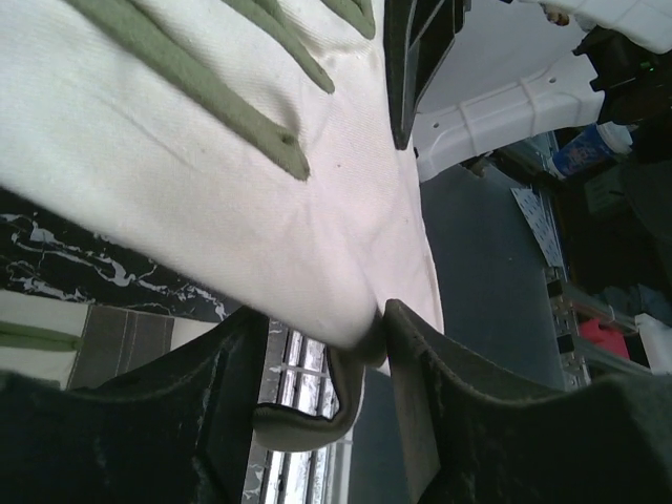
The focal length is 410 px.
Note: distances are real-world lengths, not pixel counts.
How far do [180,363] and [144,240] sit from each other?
0.026 m

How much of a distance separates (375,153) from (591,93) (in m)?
0.361

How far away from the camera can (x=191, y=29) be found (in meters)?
0.081

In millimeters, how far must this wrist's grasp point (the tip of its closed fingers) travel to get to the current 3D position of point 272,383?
305

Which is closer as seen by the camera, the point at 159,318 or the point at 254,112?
the point at 254,112

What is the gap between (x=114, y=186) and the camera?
0.075 meters

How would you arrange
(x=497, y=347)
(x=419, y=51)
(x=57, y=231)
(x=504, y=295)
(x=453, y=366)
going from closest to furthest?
1. (x=453, y=366)
2. (x=419, y=51)
3. (x=57, y=231)
4. (x=497, y=347)
5. (x=504, y=295)

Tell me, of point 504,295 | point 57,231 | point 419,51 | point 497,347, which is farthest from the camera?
point 504,295

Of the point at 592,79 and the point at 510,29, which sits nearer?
the point at 592,79

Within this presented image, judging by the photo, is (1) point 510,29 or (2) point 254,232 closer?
(2) point 254,232

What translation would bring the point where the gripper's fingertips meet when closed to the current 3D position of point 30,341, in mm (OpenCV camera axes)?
(-236, 50, 175)

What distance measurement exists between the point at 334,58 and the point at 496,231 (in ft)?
2.347

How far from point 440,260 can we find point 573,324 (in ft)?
1.053

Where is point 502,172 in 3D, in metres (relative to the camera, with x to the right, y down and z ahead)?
(0.374, -0.178, 0.880)

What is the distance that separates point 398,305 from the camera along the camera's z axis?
135 mm

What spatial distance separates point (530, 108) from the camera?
1.348 feet

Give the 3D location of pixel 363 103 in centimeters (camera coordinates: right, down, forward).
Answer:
(1.2, -5.1, 13.8)

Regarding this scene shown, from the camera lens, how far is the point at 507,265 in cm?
74.4

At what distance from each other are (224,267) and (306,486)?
37.8 centimetres

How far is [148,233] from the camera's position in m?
0.083

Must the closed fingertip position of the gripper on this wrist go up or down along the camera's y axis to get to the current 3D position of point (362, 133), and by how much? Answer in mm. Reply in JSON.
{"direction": "up", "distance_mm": 60}

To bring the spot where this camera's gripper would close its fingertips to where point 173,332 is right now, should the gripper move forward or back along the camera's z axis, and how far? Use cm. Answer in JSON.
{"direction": "forward", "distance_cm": 24.1}

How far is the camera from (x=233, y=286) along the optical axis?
0.324 ft

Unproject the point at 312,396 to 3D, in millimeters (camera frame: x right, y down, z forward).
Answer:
(-17, 152, 444)

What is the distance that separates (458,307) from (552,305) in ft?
0.889

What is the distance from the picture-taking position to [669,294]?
9.042 ft

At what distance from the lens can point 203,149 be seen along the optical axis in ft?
0.282
